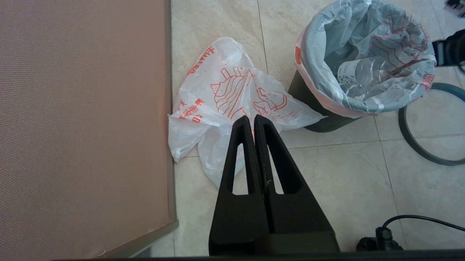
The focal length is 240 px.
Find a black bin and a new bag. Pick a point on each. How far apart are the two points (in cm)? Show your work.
Black bin: pixel (319, 119), depth ≈ 60.9 cm
New bag: pixel (225, 94), depth ≈ 66.4 cm
Difference in the image plane ≈ 25.3 cm
Depth difference = 66.4 - 60.9 = 5.5 cm
Total distance = √(difference in the image plane² + depth difference²) = √(25.3² + 5.5²) = 25.9 cm
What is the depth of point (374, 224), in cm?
64.5
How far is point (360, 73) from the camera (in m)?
0.554
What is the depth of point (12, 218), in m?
0.214
